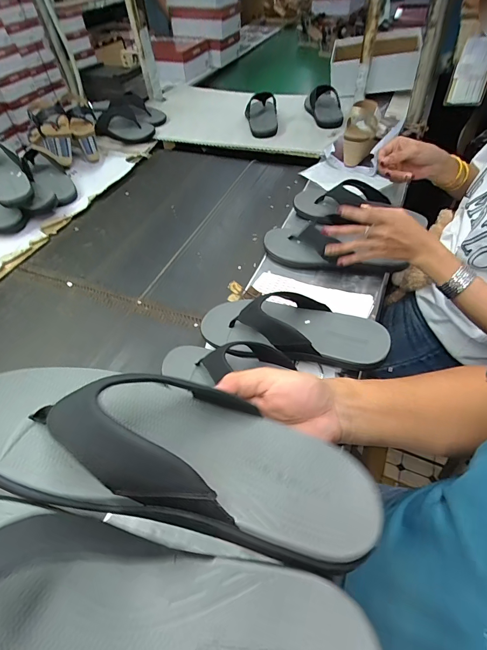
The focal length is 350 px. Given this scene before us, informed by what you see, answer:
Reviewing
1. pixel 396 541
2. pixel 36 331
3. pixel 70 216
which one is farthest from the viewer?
pixel 70 216

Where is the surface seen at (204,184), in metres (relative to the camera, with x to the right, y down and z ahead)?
(-0.110, -0.401, 0.995)

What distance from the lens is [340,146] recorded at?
1051 millimetres

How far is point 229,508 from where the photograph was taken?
19.7 centimetres

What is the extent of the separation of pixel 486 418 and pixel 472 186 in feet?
1.776

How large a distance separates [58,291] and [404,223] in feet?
2.220

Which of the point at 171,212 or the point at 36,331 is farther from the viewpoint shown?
the point at 171,212

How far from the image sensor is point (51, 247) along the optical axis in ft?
2.745

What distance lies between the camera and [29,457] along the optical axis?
0.220 meters

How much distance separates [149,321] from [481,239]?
0.593 m

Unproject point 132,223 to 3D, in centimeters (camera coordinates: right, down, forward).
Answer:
(-28.7, -26.0, 90.0)

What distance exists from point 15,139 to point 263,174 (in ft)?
6.808

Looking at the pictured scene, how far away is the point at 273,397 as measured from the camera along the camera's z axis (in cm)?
27.7

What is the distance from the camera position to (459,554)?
232mm

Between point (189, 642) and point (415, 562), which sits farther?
point (415, 562)

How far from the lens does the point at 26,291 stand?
73.5 centimetres

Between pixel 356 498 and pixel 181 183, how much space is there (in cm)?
94.8

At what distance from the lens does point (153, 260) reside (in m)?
0.873

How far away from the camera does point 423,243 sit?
0.562 metres

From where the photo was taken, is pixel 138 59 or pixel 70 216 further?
pixel 138 59

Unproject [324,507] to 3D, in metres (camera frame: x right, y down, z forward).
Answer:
(0.051, 0.116, 0.222)

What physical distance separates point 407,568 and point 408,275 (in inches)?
23.43

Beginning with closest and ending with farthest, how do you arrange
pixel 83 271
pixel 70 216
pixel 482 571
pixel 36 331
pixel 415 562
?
pixel 482 571 → pixel 415 562 → pixel 36 331 → pixel 83 271 → pixel 70 216
